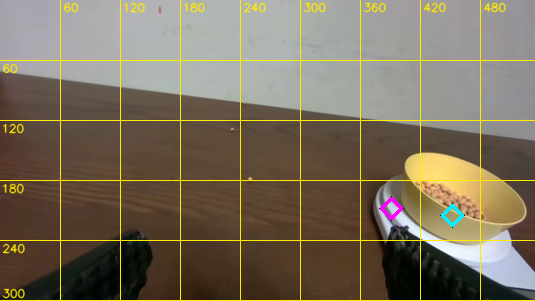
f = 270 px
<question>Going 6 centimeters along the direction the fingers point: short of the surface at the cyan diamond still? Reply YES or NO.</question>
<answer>YES</answer>
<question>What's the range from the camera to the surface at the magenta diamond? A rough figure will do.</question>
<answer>32 centimeters</answer>
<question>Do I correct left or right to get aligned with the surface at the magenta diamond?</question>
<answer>Right</answer>
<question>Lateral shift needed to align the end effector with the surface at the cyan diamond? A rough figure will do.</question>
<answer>17 centimeters to the right</answer>
